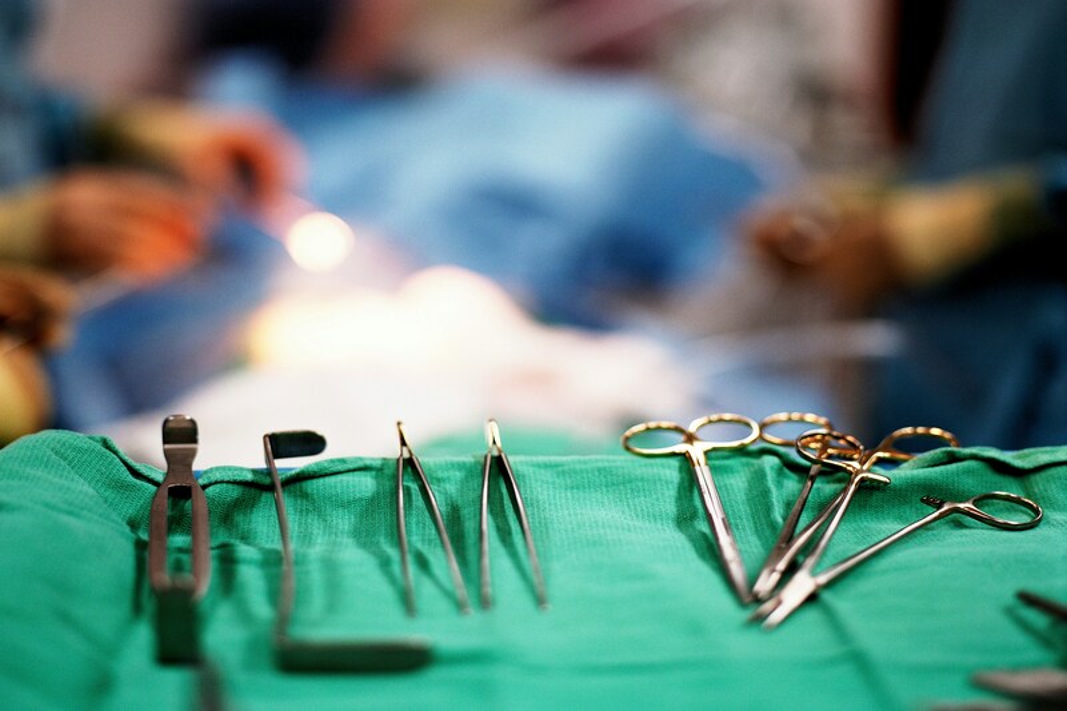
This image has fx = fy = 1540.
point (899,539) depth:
30.0 inches
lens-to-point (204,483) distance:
30.4 inches
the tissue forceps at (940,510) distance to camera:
30.3 inches
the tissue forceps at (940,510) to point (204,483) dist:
14.5 inches
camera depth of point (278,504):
30.1 inches
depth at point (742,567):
29.3 inches
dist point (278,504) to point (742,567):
9.1 inches
